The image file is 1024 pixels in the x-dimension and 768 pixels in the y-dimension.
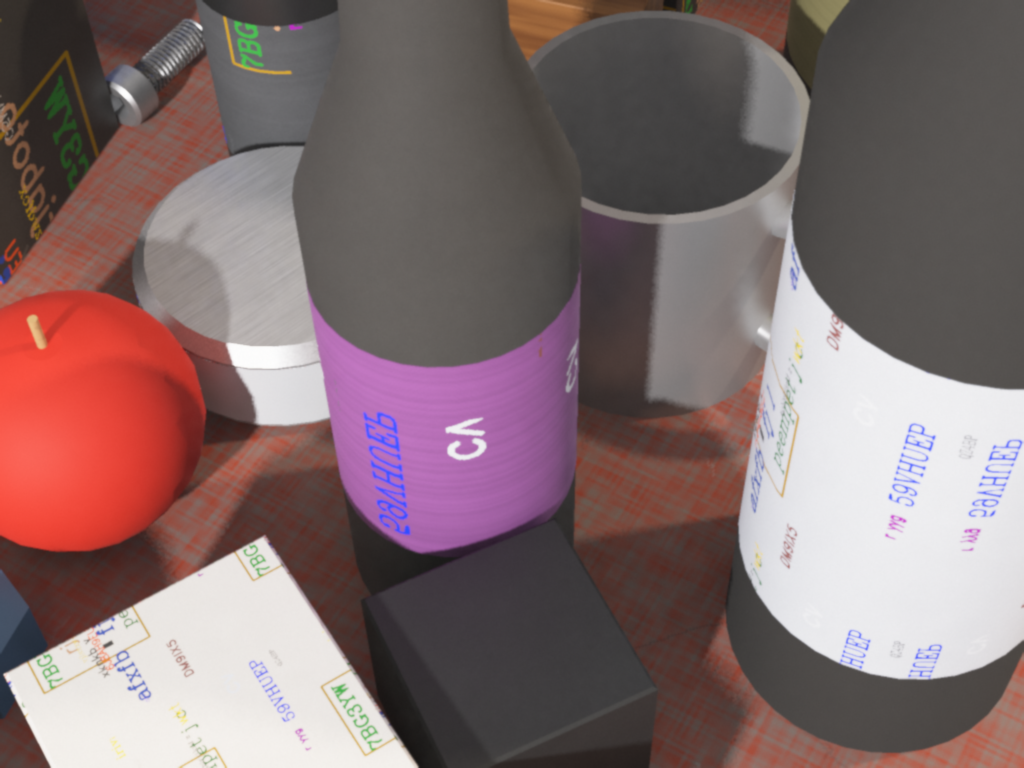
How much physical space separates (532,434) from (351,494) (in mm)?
57

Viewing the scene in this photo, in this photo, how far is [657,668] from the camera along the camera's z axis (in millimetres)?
429

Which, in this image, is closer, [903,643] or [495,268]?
[495,268]

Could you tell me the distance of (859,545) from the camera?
1.137 feet

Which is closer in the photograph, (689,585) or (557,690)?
(557,690)

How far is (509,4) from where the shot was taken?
0.52 metres

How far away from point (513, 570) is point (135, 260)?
15.9 cm

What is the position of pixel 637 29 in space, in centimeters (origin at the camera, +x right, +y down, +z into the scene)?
(3.5, -9.8, 46.2)

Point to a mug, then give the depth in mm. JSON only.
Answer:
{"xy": [675, 153], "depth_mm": 499}

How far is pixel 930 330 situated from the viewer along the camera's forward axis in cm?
28.9

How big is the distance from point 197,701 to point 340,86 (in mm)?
136

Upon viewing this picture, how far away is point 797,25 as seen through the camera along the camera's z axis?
0.50 metres

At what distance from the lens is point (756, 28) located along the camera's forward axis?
57.7 cm

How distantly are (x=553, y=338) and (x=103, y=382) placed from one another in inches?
4.90

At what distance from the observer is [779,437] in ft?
1.15

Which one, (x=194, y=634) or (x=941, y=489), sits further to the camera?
(x=194, y=634)

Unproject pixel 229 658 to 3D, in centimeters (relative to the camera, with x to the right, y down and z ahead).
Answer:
(-6.2, 6.0, 36.3)

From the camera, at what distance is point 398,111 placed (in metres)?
0.30
